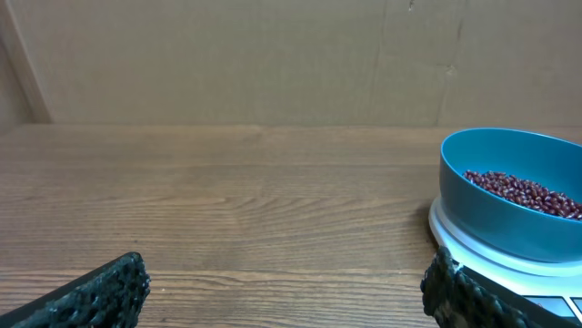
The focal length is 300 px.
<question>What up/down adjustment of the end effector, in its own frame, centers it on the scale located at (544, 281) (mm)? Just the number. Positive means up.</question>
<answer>-136</answer>
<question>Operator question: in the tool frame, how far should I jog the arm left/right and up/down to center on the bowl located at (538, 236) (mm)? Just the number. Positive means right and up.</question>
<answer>[195, -80]</answer>
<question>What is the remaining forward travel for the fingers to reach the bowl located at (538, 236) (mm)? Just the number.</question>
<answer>112</answer>
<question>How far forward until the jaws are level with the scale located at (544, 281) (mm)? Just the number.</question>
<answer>118</answer>
